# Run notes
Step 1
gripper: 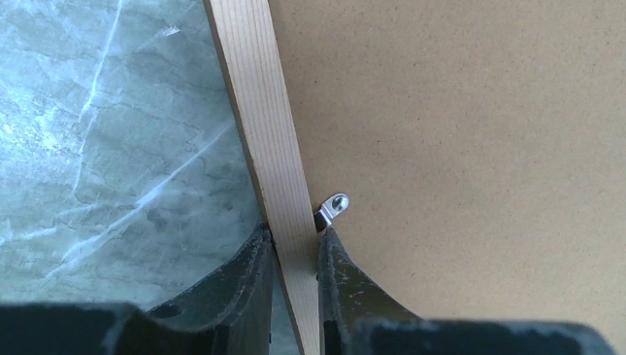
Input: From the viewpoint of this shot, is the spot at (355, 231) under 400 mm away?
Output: Yep
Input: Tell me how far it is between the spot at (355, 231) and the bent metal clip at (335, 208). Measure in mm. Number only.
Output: 16
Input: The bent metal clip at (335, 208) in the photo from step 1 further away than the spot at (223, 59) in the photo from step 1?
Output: Yep
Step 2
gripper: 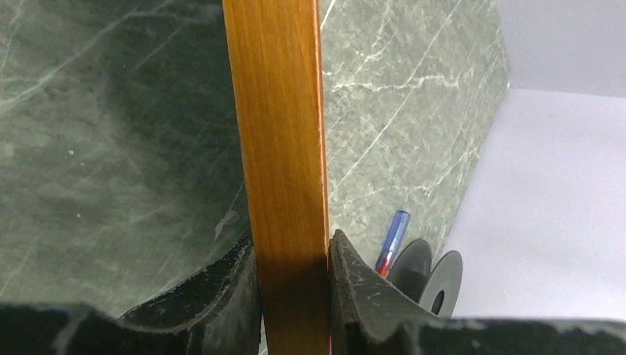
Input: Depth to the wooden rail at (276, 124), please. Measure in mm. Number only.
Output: 102
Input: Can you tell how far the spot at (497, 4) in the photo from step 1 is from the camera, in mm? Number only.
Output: 150
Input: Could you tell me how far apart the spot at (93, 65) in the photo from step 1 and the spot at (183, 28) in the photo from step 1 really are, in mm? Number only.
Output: 28
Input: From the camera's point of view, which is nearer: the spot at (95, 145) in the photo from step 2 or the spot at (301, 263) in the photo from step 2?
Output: spot at (301, 263) in the photo from step 2
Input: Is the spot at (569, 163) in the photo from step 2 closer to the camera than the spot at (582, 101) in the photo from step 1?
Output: Nope
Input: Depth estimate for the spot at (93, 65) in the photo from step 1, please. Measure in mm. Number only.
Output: 122
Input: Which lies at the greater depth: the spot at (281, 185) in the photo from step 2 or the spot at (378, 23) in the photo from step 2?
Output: spot at (378, 23) in the photo from step 2
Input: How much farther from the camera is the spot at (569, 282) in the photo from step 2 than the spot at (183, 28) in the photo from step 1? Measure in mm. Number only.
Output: 657
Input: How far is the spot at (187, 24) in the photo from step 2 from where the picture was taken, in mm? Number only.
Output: 317
